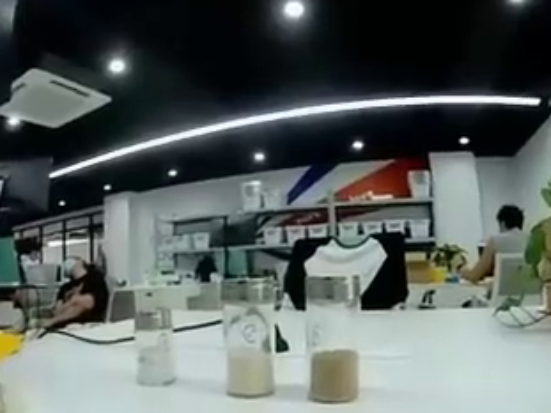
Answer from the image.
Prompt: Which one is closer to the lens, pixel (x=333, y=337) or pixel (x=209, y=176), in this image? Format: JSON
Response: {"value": "pixel (x=333, y=337)"}

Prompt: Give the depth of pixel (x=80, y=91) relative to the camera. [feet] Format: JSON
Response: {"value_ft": 9.3}

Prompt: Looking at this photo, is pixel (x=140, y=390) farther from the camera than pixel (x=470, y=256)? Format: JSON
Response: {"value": false}

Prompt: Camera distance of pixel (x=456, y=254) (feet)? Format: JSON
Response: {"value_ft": 9.4}

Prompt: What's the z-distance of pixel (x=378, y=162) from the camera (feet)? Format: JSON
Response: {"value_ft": 17.4}

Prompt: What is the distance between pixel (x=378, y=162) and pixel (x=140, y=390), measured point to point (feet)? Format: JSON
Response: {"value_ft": 17.3}

